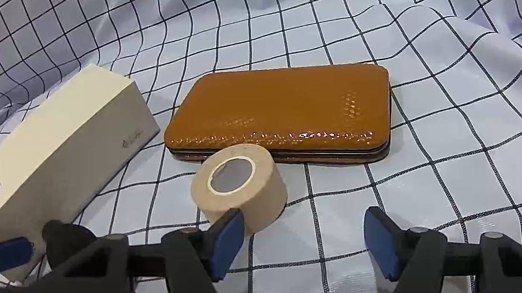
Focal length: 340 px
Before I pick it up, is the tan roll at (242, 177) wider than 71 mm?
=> no
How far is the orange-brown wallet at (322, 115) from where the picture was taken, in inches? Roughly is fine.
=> 8 in or so.
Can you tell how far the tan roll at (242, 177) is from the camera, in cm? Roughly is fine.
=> Looks like 19 cm.
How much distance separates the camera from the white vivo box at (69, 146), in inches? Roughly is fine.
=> The depth is 8 in.
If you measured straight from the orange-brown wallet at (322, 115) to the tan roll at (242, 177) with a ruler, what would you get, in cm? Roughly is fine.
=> ~6 cm
